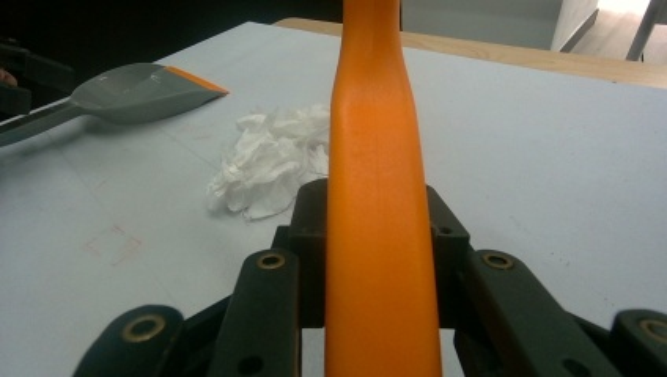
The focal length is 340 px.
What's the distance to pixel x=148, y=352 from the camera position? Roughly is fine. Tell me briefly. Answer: Depth: 5 cm.
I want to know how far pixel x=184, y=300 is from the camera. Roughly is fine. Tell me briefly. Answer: Pixel x=184, y=300 sits about 21 cm away.
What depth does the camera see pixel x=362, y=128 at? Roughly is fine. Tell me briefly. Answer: The camera is 8 cm from pixel x=362, y=128.
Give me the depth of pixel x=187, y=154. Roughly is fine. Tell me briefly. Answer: The camera is 34 cm from pixel x=187, y=154.
